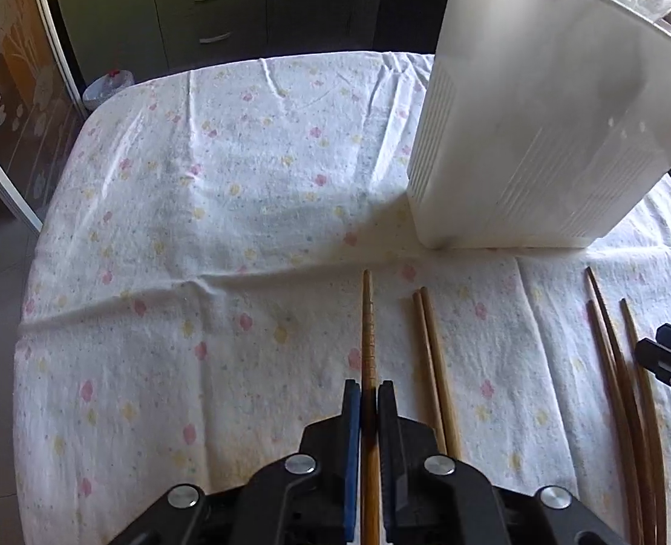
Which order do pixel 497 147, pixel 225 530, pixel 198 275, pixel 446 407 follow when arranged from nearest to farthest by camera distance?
1. pixel 225 530
2. pixel 497 147
3. pixel 446 407
4. pixel 198 275

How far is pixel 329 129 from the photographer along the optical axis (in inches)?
10.14

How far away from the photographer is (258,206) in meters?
0.219

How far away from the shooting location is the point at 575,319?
189mm

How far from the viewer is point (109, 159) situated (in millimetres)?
242

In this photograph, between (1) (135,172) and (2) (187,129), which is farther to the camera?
(2) (187,129)

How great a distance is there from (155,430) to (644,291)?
321 millimetres

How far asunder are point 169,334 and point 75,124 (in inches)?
63.43

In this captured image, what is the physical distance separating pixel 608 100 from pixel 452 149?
0.233 ft

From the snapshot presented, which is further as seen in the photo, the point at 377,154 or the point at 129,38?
the point at 129,38

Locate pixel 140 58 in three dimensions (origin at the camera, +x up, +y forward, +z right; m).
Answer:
(0.981, 1.316, -0.900)

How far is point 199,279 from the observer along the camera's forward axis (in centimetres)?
19.2

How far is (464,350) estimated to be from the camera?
179 millimetres

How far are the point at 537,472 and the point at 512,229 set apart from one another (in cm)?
13.2

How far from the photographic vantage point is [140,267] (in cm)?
19.6

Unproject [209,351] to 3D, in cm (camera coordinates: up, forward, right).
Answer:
(-3.8, 17.4, -6.3)

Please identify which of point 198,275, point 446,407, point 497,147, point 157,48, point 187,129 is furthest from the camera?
point 157,48

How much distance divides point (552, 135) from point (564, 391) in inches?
5.22

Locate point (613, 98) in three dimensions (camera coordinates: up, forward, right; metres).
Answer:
(0.072, 0.105, 0.107)

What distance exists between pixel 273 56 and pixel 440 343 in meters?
1.856

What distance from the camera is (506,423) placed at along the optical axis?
0.524 ft

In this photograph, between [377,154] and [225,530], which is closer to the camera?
[225,530]

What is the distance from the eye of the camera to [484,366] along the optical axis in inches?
6.89
